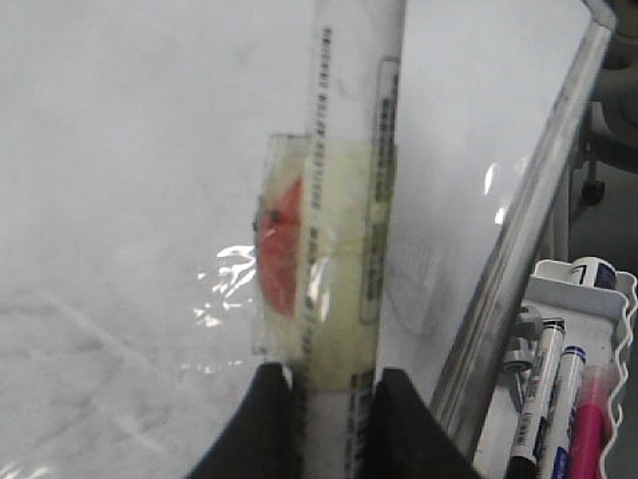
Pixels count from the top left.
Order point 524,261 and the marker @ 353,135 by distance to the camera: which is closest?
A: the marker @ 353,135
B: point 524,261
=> A
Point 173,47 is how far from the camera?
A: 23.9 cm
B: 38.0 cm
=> A
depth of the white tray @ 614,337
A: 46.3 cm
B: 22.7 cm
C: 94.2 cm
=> A
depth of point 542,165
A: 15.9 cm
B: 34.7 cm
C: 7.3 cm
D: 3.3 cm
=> B
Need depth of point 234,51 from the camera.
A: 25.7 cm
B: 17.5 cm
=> A
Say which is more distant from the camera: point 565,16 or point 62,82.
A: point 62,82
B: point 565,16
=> B
